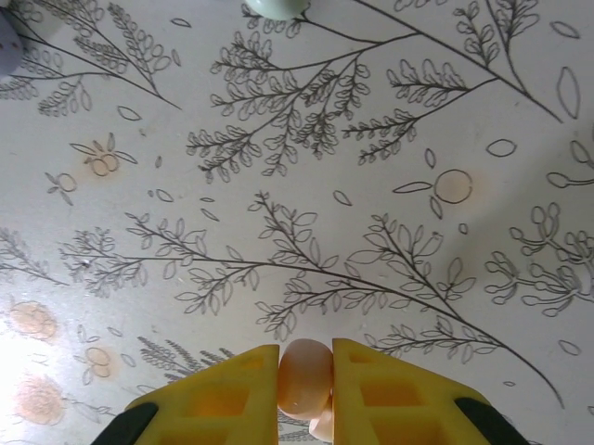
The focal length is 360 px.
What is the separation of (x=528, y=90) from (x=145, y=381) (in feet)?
0.48

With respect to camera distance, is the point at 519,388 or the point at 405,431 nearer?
the point at 405,431

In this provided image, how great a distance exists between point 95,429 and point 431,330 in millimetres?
136

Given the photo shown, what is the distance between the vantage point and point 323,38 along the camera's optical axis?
0.08 m

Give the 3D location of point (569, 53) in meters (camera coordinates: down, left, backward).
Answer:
(-0.036, -0.058, -0.077)

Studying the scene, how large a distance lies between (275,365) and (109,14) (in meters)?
0.09

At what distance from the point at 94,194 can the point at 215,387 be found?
0.07 m

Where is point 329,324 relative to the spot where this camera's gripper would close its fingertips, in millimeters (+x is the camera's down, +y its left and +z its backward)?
(-5, -8, -17)

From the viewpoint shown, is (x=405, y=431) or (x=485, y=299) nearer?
(x=405, y=431)

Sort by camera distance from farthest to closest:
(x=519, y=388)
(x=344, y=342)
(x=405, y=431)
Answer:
(x=519, y=388) → (x=344, y=342) → (x=405, y=431)

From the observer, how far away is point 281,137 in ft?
0.30

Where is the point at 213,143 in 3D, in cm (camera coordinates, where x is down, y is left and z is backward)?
(-2.1, 2.3, -9.6)

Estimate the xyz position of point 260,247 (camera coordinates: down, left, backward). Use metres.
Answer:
(0.007, 0.011, -0.104)

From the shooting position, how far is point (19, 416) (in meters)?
0.15

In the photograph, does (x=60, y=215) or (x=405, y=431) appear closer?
(x=405, y=431)

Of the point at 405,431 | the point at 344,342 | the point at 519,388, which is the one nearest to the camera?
the point at 405,431

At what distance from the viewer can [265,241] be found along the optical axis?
0.339ft

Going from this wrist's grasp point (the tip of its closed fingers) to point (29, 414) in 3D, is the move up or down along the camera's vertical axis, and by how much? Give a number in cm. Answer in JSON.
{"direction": "down", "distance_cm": 4.3}

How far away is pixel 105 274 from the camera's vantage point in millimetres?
116

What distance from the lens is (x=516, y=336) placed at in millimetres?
102

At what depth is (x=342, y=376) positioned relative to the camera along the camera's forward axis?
0.07 meters

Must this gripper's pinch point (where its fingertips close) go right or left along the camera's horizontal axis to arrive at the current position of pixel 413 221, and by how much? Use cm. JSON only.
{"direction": "right", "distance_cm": 2.9}

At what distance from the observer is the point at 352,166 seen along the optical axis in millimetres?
93

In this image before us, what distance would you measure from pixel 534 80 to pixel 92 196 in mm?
119

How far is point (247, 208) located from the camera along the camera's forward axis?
101 mm

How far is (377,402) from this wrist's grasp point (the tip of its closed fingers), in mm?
25

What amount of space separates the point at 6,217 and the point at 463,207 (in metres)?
0.14
